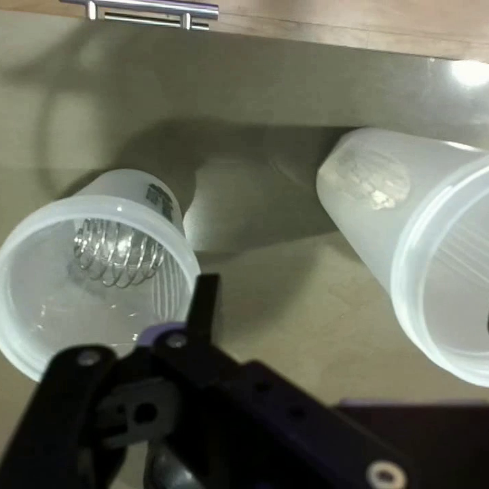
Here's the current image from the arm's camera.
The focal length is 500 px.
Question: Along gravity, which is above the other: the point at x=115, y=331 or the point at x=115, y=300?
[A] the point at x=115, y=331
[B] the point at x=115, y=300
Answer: [A] the point at x=115, y=331

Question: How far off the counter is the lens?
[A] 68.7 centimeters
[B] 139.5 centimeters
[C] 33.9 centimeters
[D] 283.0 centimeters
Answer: [C] 33.9 centimeters

